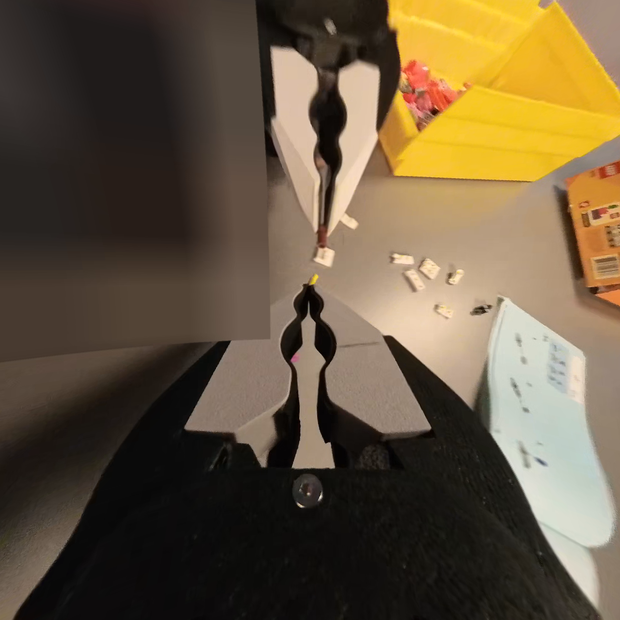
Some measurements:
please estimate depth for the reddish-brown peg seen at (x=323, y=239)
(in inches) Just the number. 5.7
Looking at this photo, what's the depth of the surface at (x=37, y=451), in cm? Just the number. 14.0
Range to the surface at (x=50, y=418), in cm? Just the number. 14.5
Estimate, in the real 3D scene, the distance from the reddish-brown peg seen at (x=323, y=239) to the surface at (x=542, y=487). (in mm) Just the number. 262
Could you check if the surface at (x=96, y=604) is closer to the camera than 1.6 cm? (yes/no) no
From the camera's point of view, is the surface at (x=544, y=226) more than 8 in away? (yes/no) yes
